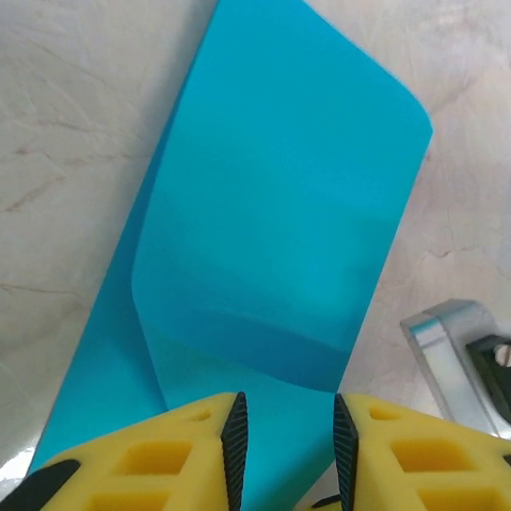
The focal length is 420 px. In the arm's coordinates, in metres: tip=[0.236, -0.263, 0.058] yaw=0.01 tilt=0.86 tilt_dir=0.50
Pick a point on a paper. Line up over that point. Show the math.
Paper: pixel (282, 212)
Where the gripper would land: (186, 369)
Error right in the image ~ 0.036 m
Error up in the image ~ 0.045 m
Image right, in the arm's axes = (cos(yaw), sin(yaw)) = (cos(0.01), sin(0.01)) = (1.000, 0.010)
Image up, in the arm's axes = (-sin(yaw), cos(yaw)) = (-0.010, 1.000)
Move = error right * image right + error up * image up = 0.036 * (1.000, 0.010) + 0.045 * (-0.010, 1.000) = (0.036, 0.045) m
New position = tip + move = (0.236, -0.263) + (0.036, 0.045) = (0.272, -0.218) m
Distance to move = sqrt(0.036**2 + 0.045**2) = 0.058 m
Lined up to begin with (within 0.02 m)? 0.058 >= 0.02, so no
